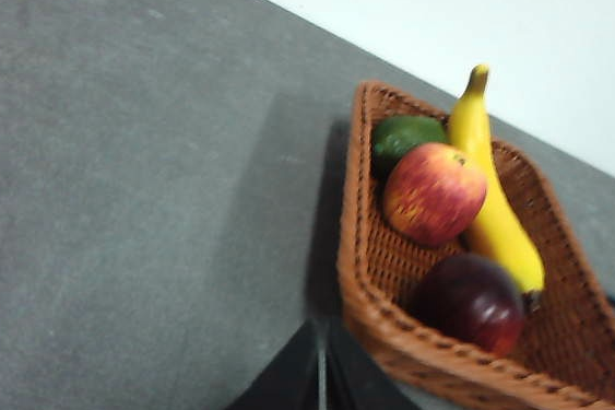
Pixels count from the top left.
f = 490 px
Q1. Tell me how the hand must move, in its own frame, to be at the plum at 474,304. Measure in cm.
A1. Right by 8.1 centimetres, down by 6.9 centimetres and forward by 13.0 centimetres

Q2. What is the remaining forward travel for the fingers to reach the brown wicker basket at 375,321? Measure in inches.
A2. ~3.6 inches

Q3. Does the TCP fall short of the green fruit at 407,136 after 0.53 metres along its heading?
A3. No

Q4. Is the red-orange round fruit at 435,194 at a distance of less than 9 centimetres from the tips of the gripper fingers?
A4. No

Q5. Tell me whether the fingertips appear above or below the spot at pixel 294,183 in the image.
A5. Below

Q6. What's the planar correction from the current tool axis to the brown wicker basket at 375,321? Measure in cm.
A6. Right by 2.3 centimetres and down by 5.5 centimetres

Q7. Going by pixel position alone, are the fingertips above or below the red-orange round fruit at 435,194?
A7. Below

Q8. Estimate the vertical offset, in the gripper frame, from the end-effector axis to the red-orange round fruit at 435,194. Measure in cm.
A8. Down by 3.6 centimetres

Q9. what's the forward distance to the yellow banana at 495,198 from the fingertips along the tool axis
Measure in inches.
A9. ~10.9 inches

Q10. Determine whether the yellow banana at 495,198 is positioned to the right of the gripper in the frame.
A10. Yes

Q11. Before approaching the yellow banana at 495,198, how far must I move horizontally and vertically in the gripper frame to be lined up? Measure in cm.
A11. Right by 13.9 centimetres and down by 5.8 centimetres

